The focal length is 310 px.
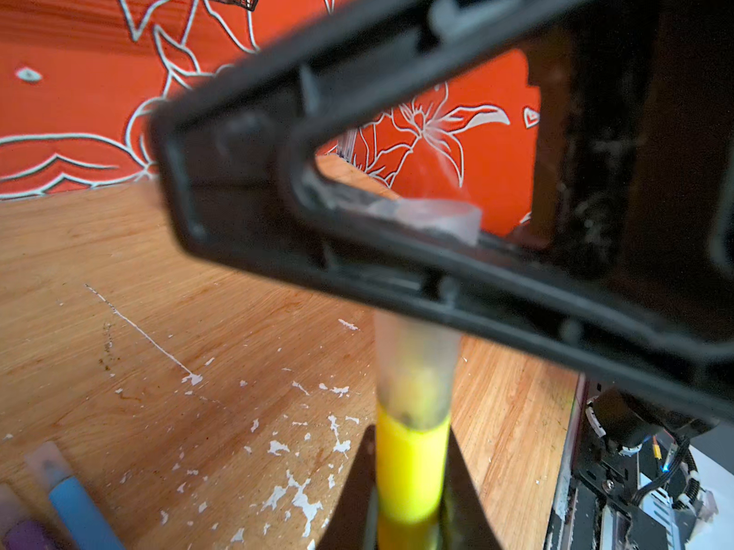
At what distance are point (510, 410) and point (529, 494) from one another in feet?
0.285

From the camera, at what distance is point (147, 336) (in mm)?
355

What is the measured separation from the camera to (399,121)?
2.518ft

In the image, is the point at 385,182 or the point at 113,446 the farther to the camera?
the point at 385,182

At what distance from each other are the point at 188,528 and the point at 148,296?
9.42 inches

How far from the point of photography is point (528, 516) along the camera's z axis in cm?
29.5

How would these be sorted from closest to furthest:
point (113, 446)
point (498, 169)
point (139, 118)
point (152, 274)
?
point (113, 446) < point (152, 274) < point (139, 118) < point (498, 169)

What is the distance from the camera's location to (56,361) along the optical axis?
1.052 feet

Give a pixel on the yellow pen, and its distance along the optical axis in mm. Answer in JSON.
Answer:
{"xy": [409, 471], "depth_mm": 61}

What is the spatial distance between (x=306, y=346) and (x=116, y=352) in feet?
0.591

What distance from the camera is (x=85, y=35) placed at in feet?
1.451

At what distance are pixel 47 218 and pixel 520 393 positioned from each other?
25.73 inches

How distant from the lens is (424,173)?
2.539ft

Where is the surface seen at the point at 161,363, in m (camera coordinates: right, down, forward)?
(-0.202, 0.081, 0.337)

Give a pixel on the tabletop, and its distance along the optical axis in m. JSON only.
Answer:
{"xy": [96, 310], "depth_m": 0.366}

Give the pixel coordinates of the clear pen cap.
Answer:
(416, 367)

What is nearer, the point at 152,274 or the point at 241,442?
the point at 241,442

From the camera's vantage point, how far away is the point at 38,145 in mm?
471

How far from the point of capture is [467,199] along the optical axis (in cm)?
72.5

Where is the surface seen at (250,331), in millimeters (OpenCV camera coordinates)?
(-134, 61, 385)
